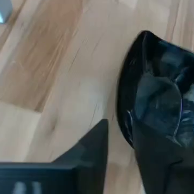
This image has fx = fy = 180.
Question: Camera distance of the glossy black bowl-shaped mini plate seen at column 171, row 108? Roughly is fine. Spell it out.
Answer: one hundred ten millimetres

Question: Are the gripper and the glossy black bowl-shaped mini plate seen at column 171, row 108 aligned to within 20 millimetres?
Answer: no

